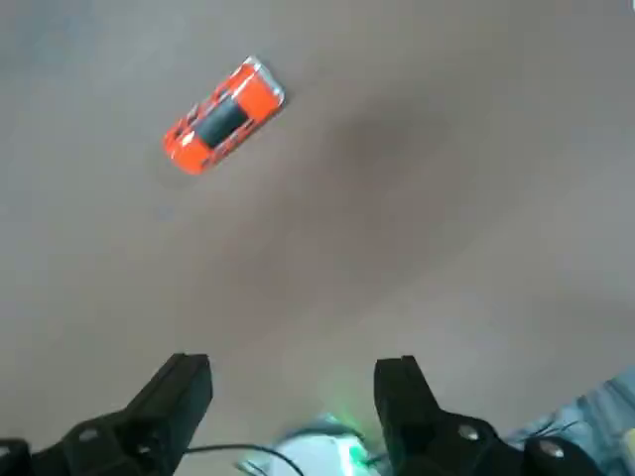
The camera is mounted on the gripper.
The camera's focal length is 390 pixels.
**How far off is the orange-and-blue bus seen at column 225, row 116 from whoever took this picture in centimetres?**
34.8

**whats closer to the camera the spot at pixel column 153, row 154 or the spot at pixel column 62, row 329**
spot at pixel column 153, row 154

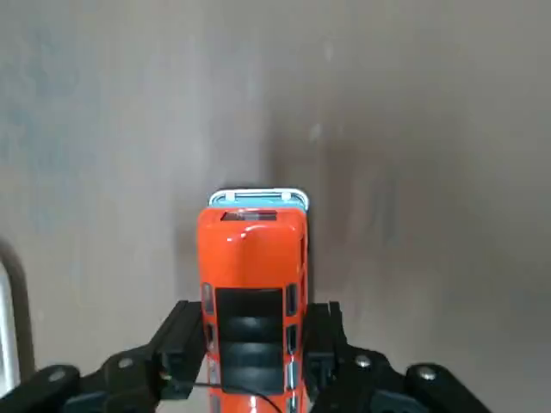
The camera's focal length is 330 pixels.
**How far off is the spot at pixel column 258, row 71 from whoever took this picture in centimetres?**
16.7

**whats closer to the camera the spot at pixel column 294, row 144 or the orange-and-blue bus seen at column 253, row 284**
orange-and-blue bus seen at column 253, row 284

